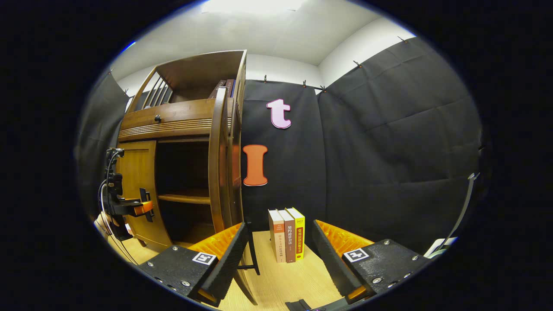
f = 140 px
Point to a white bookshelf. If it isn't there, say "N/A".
N/A
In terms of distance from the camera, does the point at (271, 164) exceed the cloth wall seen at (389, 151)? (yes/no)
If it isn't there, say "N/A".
Yes.
